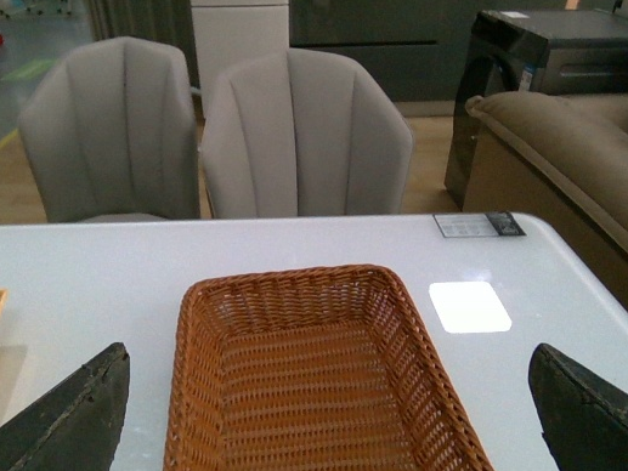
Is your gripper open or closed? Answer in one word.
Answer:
Open
Which is nearest the camera out of the spot at [30, 108] and the brown basket at [314, 412]? Return JSON.
Answer:
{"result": "brown basket at [314, 412]"}
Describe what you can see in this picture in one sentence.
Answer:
An empty brown woven basket sits on a white table between two dark gripper fingers, with grey upholstered chairs behind the table and a brown cushioned seat to the right.
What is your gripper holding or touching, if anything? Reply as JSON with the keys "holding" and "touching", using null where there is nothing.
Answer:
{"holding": null, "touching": null}
